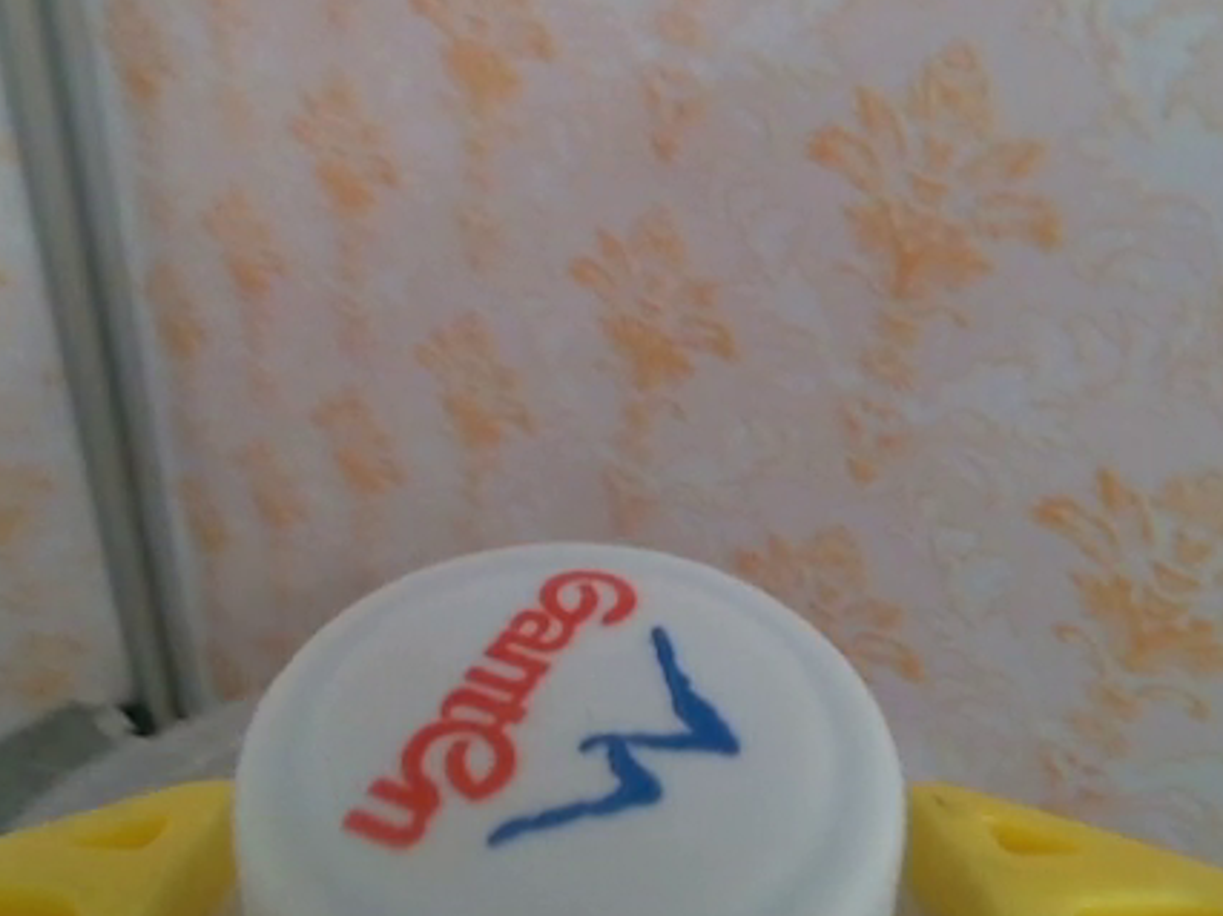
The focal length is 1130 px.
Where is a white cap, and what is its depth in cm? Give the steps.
Position in the image: (572, 805)
Edges: (236, 829), (902, 829)
Size in pixels = 902 - 236 = 666 px
True size ≈ 4.3 cm
Depth = focal length × true size / size in pixels = 1130 × 4.3 / 666 = 7.3 cm
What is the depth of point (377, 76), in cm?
35.1
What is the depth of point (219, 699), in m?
0.69
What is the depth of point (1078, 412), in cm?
22.4
